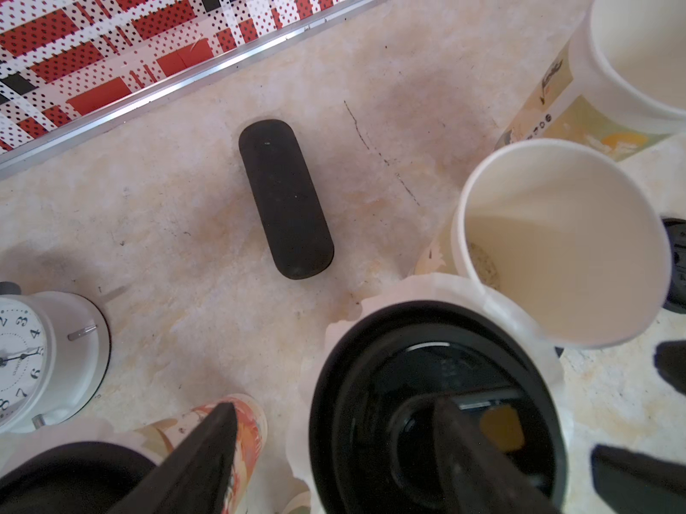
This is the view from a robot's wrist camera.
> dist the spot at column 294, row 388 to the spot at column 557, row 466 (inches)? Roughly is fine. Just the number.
9
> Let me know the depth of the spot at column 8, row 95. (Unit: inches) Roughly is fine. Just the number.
12
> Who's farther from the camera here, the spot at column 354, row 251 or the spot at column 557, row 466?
spot at column 354, row 251
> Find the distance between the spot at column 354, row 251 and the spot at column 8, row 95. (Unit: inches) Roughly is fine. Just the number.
16
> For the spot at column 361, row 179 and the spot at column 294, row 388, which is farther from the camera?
spot at column 361, row 179
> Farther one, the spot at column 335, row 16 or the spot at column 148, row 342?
spot at column 335, row 16
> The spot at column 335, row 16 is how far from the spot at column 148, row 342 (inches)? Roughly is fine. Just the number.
17
